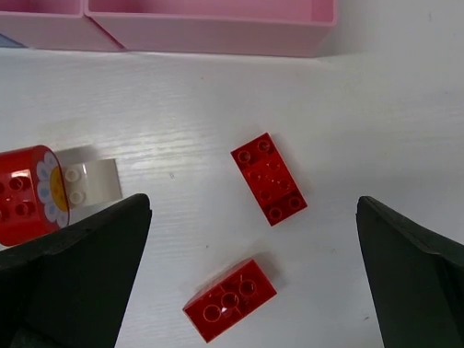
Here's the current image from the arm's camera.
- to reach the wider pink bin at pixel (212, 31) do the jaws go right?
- Nope
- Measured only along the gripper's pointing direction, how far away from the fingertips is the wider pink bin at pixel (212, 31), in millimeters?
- 130 mm
